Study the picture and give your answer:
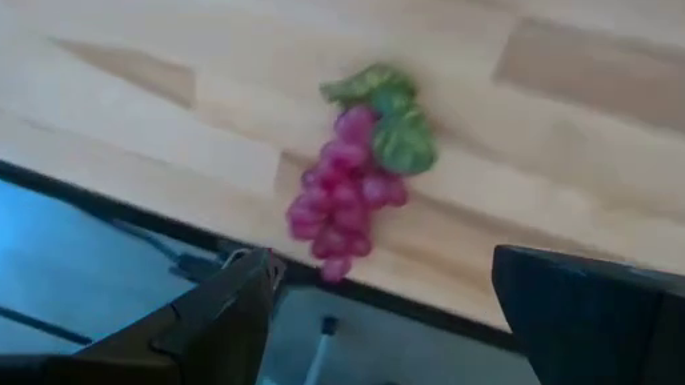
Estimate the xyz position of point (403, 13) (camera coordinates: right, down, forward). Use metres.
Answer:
(0.036, -0.106, 0.256)

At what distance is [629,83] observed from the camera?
0.25 meters

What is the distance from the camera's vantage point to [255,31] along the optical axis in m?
0.28

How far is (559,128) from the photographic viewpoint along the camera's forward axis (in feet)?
0.88

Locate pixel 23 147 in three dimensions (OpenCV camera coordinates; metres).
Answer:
(-0.273, -0.039, 0.367)

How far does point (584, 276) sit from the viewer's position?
0.242 feet

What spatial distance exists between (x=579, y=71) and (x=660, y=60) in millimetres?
42

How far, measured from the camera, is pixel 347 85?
0.844ft

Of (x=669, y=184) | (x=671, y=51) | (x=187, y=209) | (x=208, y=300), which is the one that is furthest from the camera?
(x=187, y=209)

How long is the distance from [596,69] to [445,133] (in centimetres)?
9.3

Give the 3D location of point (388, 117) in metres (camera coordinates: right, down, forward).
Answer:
(0.027, -0.043, 0.249)

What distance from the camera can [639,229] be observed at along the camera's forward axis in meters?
0.29

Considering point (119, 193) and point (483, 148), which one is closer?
point (483, 148)

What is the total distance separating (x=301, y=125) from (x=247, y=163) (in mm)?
55

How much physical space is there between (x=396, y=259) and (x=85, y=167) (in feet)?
0.88

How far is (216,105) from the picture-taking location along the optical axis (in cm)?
31.0

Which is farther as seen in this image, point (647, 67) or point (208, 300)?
point (647, 67)

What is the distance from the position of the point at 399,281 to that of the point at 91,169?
27.3 centimetres

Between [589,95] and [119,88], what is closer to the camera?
[589,95]

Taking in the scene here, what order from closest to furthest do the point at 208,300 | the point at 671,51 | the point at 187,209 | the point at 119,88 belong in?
the point at 208,300, the point at 671,51, the point at 119,88, the point at 187,209

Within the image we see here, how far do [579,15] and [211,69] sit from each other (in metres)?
0.23

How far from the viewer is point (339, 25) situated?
26.7 centimetres

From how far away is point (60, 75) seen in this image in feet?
1.07
